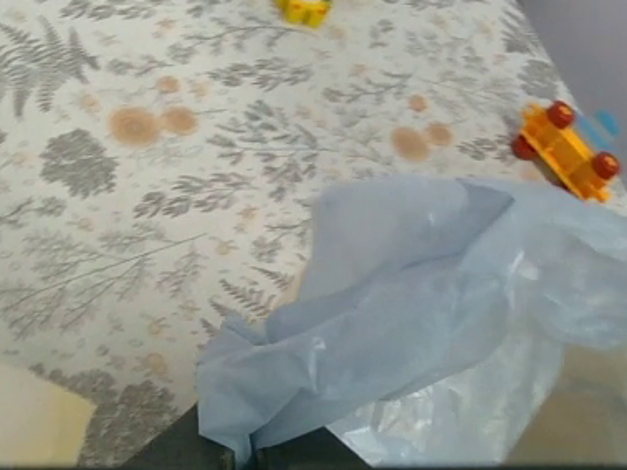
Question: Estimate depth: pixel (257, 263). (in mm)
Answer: The estimated depth of pixel (257, 263) from the camera is 563 mm.

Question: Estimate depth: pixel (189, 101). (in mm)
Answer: The estimated depth of pixel (189, 101) from the camera is 615 mm.

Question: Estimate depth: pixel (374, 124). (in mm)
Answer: The estimated depth of pixel (374, 124) from the camera is 686 mm.

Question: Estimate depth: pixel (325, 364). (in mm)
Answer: The estimated depth of pixel (325, 364) from the camera is 98 mm.

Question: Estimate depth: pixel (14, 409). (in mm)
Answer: The estimated depth of pixel (14, 409) from the camera is 290 mm.

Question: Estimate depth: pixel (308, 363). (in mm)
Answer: The estimated depth of pixel (308, 363) from the camera is 96 mm.

